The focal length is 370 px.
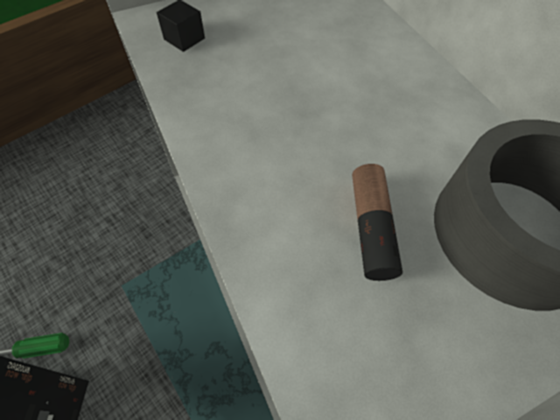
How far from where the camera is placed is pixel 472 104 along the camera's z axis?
11.49 inches

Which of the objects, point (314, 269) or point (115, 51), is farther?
point (115, 51)

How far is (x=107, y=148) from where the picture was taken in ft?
2.016

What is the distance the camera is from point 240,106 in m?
0.287

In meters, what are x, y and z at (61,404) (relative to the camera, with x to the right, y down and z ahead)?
(-0.223, 0.199, 0.382)

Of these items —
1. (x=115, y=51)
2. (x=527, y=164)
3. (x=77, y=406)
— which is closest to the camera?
(x=527, y=164)

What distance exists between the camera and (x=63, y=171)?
589 mm

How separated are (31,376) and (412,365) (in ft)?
1.078

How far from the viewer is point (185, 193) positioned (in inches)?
21.70

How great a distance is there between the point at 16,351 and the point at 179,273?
201mm

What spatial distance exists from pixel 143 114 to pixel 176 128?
42.8 centimetres

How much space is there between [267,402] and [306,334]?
10.27 inches

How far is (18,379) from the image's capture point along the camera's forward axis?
1.037 ft

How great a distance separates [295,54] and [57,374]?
0.382 meters

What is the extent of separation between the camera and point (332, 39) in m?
0.331

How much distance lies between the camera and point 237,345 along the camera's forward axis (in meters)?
0.458

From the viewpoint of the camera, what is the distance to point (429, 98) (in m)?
0.294

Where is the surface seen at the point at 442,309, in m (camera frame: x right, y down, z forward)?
(0.091, 0.055, 0.209)

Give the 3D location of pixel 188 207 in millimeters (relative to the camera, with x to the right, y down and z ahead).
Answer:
(-132, -3, 539)

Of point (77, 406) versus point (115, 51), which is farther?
point (115, 51)

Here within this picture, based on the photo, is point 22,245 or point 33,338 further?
point 22,245

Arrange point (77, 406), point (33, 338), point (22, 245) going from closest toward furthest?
point (77, 406) → point (33, 338) → point (22, 245)

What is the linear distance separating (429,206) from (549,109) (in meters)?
0.109
